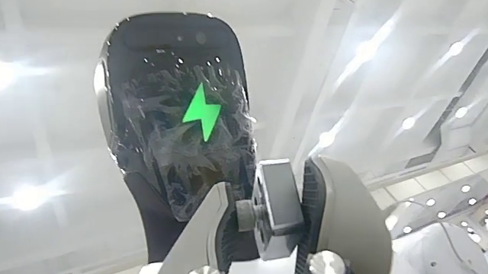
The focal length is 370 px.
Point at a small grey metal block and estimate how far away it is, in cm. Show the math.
Location: (280, 215)
Endpoints: (269, 160), (283, 257)
Apparent size = sqrt((283 - 269)^2 + (257 - 160)^2) = 98 px
True size ≈ 3.3 cm
Depth = focal length * true size / apparent size = 370 * 3.3 / 98 = 12.5 cm
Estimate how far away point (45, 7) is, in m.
3.223
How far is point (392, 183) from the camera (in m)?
6.800
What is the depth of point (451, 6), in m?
4.784
